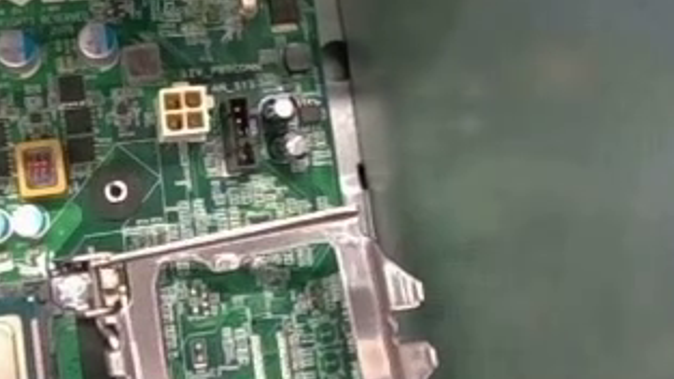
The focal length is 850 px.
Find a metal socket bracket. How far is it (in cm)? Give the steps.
Position in the image: (397, 369)
Opposite edges: (112, 375), (397, 331)
Size in pixels = sqrt((397 - 112)**2 + (375 - 331)**2) = 288 px
Physical size ~ 5.9 cm
Depth = focal length * physical size / size in pixels = 850 * 5.9 / 288 = 17.4 cm
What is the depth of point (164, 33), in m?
0.190
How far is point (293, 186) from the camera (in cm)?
19.2
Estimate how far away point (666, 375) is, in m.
0.101
